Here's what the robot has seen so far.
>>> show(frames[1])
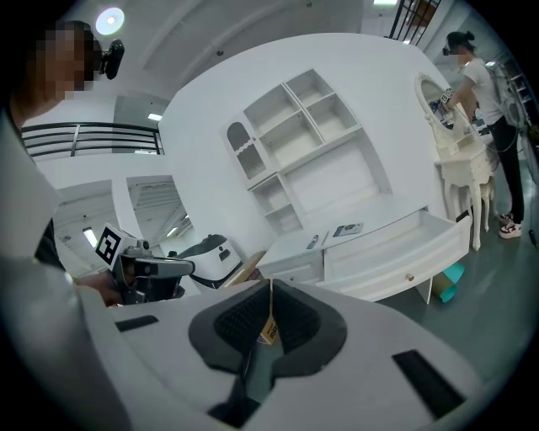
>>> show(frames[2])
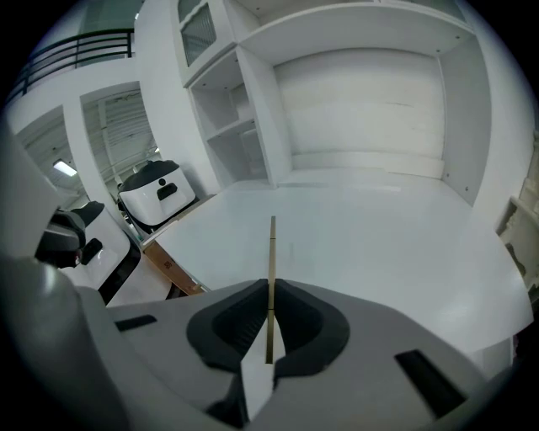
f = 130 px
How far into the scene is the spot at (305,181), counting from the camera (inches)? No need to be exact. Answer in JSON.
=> {"value_in": 17}
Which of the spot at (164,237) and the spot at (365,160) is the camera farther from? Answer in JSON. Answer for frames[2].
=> {"value": "spot at (365,160)"}
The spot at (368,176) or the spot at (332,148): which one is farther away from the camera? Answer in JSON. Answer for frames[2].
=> {"value": "spot at (332,148)"}
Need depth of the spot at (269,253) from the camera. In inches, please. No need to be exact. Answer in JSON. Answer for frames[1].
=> {"value_in": 34}
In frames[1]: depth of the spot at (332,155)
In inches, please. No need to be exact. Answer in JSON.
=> {"value_in": 38}
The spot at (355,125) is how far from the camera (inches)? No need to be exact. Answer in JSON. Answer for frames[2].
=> {"value_in": 15}
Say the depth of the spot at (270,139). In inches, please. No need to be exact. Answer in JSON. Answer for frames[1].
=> {"value_in": 41}
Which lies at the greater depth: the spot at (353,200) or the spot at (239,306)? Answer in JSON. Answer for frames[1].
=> {"value": "spot at (353,200)"}
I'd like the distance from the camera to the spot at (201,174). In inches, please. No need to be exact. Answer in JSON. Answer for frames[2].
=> {"value_in": 40}
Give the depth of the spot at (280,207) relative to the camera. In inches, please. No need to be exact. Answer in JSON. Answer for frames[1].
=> {"value_in": 39}
